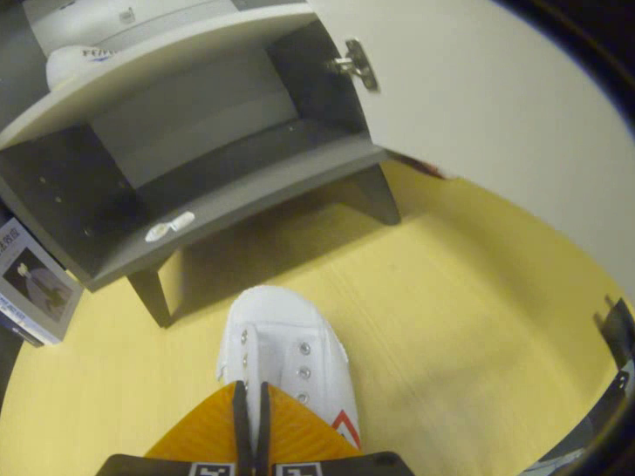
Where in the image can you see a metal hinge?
[357,64]

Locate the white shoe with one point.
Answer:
[291, 348]

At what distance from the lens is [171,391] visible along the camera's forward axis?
226mm

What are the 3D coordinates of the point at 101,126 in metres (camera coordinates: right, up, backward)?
(-0.327, 0.228, -0.333)

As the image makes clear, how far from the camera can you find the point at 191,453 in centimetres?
6.2

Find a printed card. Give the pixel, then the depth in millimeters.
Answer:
(17, 282), 285 millimeters

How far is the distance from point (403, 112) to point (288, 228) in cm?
24.0

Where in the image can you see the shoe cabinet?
[178, 125]

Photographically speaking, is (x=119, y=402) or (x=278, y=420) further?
(x=119, y=402)

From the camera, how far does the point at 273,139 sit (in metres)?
0.380

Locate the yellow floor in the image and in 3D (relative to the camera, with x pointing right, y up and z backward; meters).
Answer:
(457, 335), at (0.121, -0.085, -0.205)

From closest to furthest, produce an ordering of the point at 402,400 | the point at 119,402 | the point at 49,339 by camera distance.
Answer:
the point at 402,400 < the point at 119,402 < the point at 49,339

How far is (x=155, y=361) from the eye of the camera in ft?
0.852

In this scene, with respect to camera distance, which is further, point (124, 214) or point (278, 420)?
point (124, 214)

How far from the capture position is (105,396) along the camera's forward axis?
22.2 centimetres

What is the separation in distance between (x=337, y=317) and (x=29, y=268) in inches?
21.75

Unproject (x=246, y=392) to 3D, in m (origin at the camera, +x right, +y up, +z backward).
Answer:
(-0.031, -0.085, -0.115)

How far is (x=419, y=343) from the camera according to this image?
0.209 m

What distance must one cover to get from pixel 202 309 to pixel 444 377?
0.274 metres

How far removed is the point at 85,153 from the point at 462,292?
492 mm

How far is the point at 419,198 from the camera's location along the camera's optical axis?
0.375 metres

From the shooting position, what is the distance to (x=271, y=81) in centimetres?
42.1
